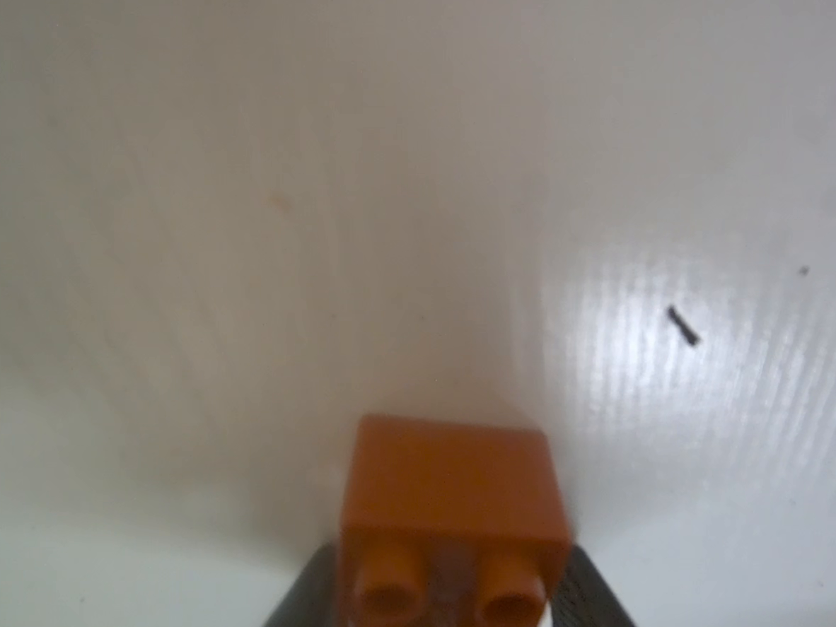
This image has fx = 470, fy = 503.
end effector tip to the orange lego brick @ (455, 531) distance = 4 cm
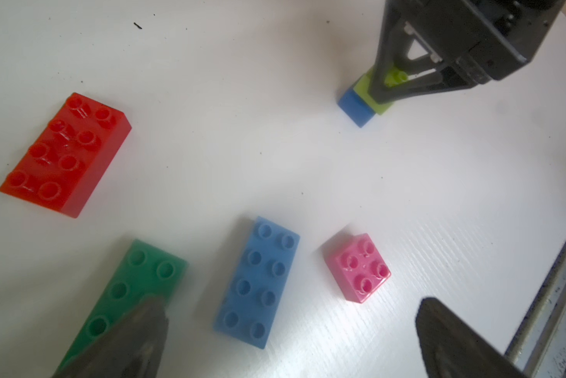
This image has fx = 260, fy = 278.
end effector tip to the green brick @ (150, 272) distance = 9 cm
